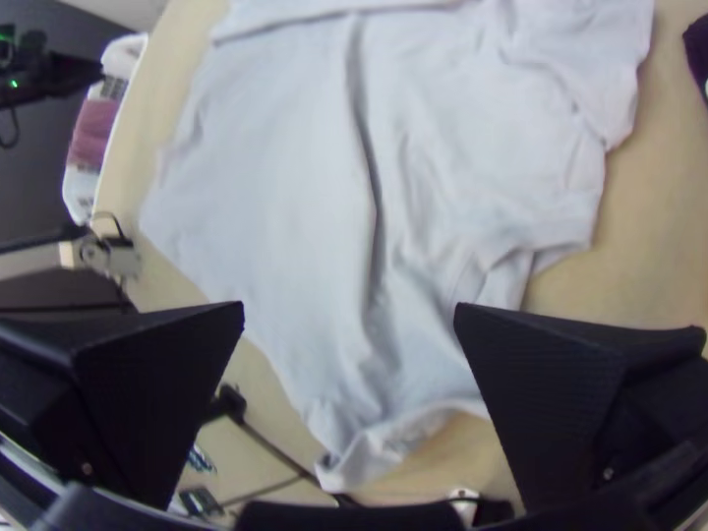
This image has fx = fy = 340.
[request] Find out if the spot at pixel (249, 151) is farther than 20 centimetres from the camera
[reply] yes
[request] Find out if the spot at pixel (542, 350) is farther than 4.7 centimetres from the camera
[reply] yes
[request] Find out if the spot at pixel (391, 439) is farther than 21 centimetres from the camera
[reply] yes
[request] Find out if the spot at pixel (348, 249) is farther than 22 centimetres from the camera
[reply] yes
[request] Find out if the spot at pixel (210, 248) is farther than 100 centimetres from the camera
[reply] no
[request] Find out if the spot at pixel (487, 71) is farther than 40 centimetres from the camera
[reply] no
